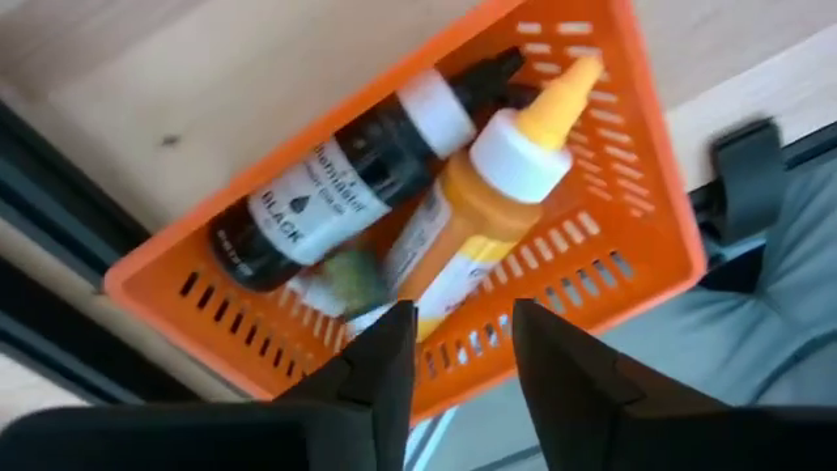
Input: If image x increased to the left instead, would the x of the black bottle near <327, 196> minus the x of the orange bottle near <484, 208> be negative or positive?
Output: Positive
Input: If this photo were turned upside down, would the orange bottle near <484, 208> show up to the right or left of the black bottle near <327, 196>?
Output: Left
